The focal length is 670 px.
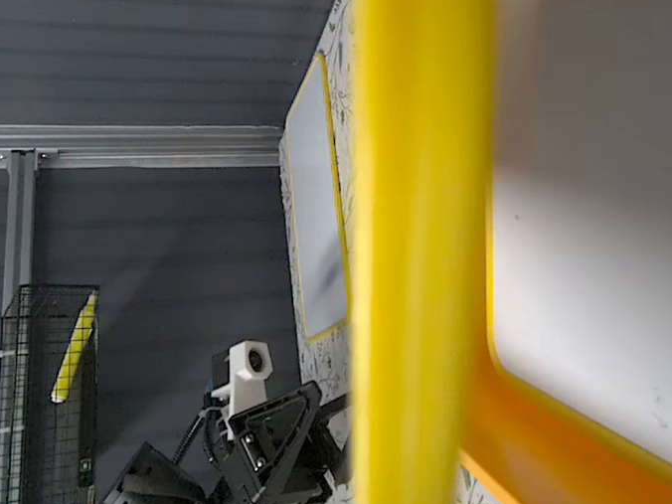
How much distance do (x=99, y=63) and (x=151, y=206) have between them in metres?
0.240

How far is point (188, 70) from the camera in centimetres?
87.1

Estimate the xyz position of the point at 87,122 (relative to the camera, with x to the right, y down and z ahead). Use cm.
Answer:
(-34.2, -17.3, 95.9)

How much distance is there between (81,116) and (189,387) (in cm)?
37.8

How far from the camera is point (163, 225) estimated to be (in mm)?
1018

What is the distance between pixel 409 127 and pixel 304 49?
83.6 centimetres

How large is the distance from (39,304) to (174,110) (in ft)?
0.980

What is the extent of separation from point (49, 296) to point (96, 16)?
0.374 metres

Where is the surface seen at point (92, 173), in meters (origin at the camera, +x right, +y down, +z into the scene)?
(-0.351, -0.112, 1.011)

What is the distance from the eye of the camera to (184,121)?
98.2cm

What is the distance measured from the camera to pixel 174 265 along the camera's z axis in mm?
1007

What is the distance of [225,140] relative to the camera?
40.01 inches

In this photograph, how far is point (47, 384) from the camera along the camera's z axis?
3.008 feet

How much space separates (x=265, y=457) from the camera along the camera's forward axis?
0.546 metres

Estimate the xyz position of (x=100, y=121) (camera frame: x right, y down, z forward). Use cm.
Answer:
(-32.4, -17.4, 95.7)

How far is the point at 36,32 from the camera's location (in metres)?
0.769

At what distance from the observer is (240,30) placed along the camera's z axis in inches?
31.74

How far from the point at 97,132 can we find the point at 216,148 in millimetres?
163
